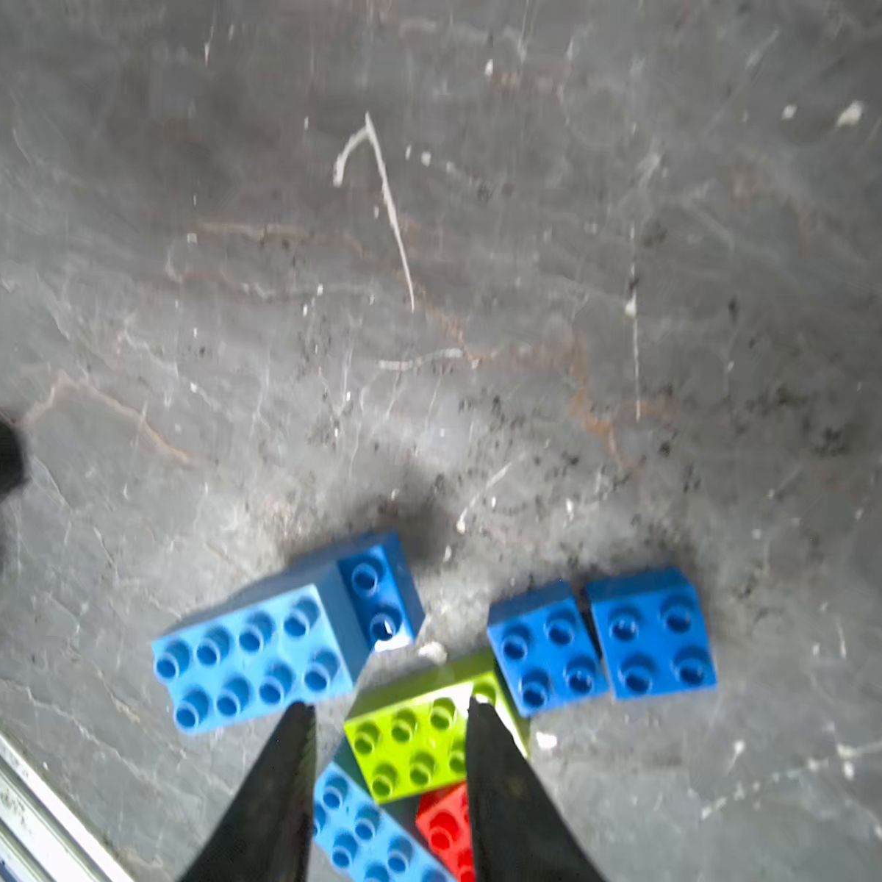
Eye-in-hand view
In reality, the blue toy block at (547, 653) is 3 centimeters wide.
